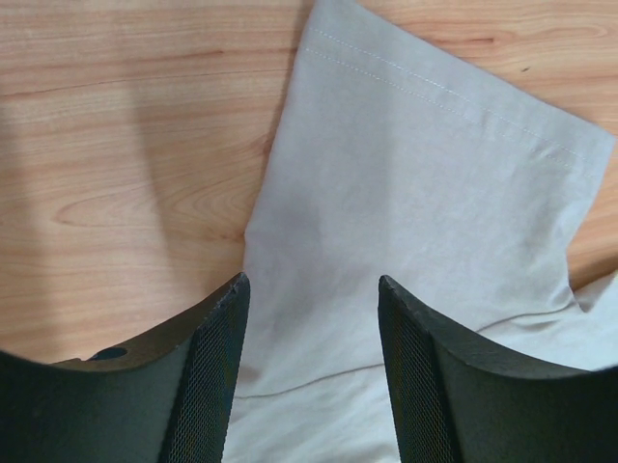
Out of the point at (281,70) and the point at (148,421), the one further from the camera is the point at (281,70).
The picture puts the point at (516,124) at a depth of 0.187 m.
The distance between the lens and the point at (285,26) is 0.151 m.
